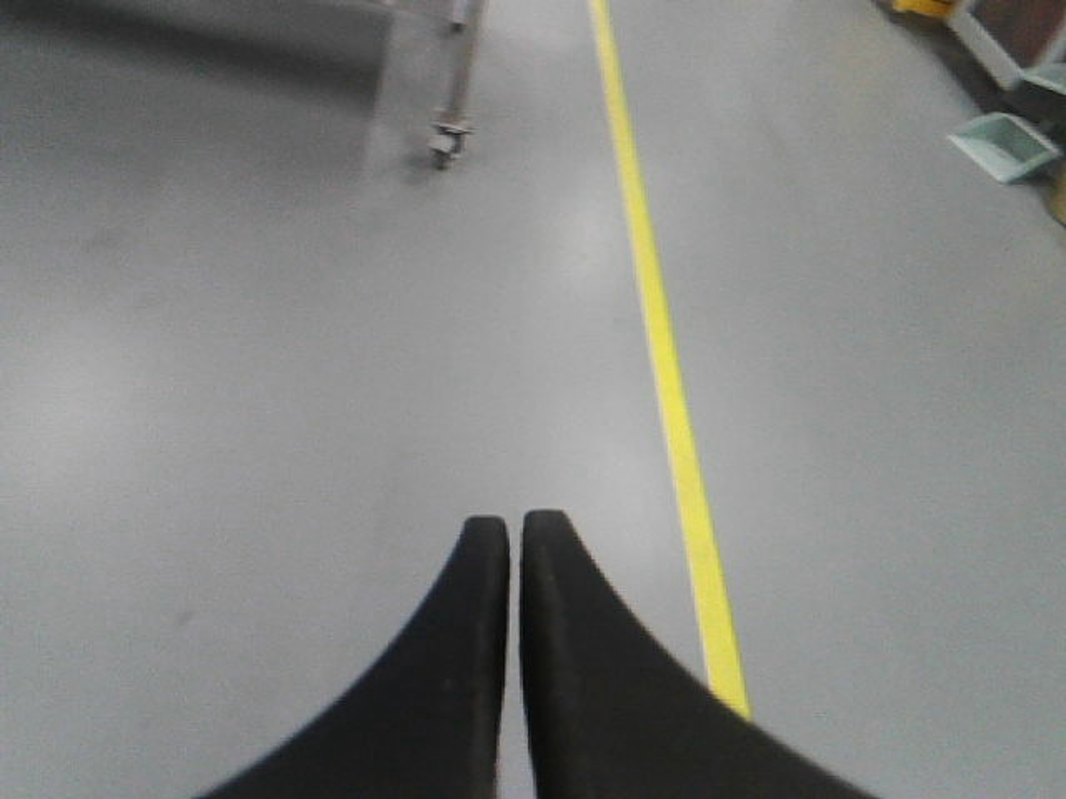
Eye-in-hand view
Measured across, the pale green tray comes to 0.9 feet.
